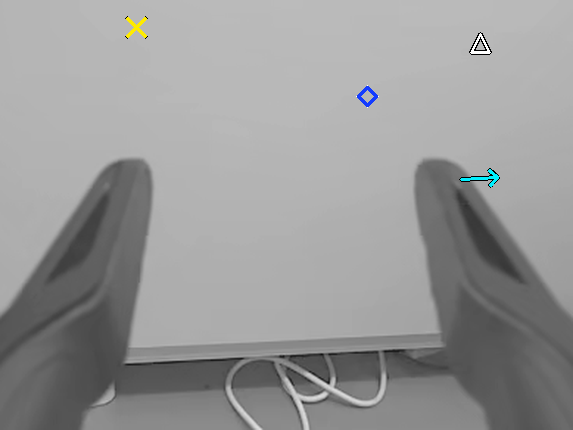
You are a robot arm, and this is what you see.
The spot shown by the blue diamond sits 72.8 cm from the camera.
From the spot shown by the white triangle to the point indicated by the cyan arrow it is 15.6 cm.
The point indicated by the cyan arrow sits 78.7 cm from the camera.
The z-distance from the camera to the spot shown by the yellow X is 66.9 cm.
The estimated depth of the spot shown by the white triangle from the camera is 71.4 cm.
